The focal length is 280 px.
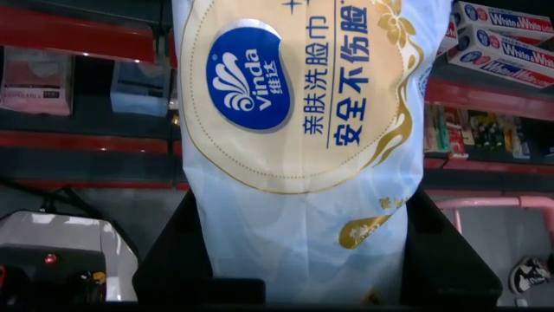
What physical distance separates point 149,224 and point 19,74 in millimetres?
681

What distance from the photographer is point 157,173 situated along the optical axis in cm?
105.8

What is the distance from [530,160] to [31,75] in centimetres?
155.6

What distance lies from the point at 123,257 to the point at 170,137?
431 mm

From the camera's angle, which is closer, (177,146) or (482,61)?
(482,61)

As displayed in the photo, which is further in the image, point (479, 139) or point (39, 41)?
point (479, 139)

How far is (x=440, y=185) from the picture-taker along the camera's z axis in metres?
1.30

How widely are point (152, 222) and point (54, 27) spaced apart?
3.156ft

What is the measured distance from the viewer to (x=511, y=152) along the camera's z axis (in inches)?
40.71

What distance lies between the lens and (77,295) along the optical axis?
83.4cm

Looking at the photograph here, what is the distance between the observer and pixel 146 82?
2.171 ft

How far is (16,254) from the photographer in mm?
803

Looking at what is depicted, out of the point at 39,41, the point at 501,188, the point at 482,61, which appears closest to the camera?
the point at 39,41

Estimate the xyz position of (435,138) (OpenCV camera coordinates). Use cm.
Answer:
(52.6, -7.0, 91.6)

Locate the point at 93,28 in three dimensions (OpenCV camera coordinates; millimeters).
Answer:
(-182, -133, 284)

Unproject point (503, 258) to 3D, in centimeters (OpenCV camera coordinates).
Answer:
(127.2, 54.5, 156.4)

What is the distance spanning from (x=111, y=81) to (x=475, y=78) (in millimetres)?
743

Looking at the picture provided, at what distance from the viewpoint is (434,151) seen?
909mm

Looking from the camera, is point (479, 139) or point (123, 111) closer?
point (123, 111)

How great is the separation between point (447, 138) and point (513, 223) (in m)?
1.14

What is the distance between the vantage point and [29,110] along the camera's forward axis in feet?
1.97

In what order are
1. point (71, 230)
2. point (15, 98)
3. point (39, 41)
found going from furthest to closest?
point (71, 230) > point (15, 98) > point (39, 41)

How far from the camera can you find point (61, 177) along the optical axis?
97.3 cm
